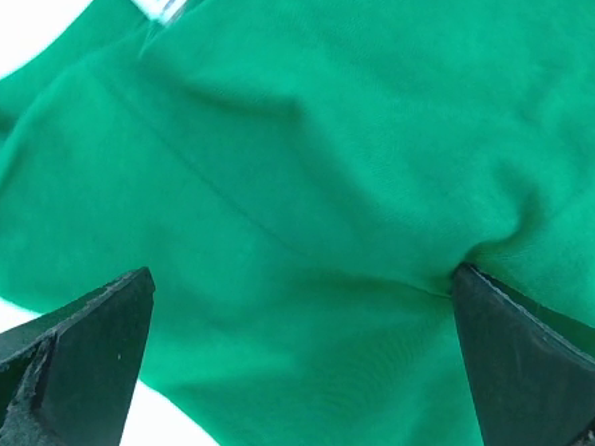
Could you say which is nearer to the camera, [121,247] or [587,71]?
[587,71]

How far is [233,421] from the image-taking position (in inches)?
6.39

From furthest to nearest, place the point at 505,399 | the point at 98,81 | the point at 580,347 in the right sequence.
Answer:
the point at 98,81, the point at 505,399, the point at 580,347

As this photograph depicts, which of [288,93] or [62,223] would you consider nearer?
[288,93]

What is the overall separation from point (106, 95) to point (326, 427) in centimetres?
11.5

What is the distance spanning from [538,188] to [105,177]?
11.4 cm

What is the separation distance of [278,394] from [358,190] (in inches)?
2.69

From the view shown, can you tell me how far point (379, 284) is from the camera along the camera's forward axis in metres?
0.14

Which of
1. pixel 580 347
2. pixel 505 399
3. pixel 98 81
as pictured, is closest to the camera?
pixel 580 347

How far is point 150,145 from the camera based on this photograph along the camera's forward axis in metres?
0.14

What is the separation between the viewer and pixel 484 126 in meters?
0.12

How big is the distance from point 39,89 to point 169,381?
9.5 centimetres

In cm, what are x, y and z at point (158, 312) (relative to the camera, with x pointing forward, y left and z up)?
(15.5, 4.1, -2.6)

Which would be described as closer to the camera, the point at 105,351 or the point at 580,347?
the point at 580,347

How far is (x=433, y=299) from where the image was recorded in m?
0.14

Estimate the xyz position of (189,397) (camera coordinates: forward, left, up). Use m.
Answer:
(0.163, 0.033, -0.054)

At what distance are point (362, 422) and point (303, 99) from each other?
9.5cm

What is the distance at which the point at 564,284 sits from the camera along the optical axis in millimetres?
129

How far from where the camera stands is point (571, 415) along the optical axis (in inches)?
3.27

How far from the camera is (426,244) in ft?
0.43

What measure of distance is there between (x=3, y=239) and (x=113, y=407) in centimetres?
7.6

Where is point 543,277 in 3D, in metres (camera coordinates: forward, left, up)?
(0.129, -0.061, -0.014)

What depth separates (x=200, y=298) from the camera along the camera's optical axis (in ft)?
0.49
